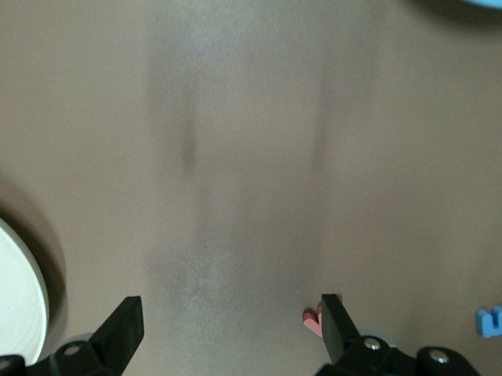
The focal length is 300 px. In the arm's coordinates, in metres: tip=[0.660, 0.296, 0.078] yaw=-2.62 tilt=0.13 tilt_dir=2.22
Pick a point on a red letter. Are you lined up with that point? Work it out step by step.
Red letter: at (312, 319)
Where the gripper would land: (236, 240)
Gap right in the picture ≈ 0.063 m
Gap up in the picture ≈ -0.073 m
Picture right, in the arm's axes = (cos(yaw), sin(yaw)) = (cos(-2.62), sin(-2.62)) = (-0.867, -0.498)
Picture up, in the arm's axes = (-sin(yaw), cos(yaw)) = (0.498, -0.867)
Move = gap right * picture right + gap up * picture up = 0.063 * (-0.867, -0.498) + (-0.073) * (0.498, -0.867) = (-0.091, 0.032) m
Goal = tip + move = (0.660, 0.296) + (-0.091, 0.032) = (0.569, 0.328) m
Distance to move = sqrt((-0.091)^2 + 0.032^2) = 0.096 m
Lined up (within 0.02 m)? 0.096 >= 0.02, so no
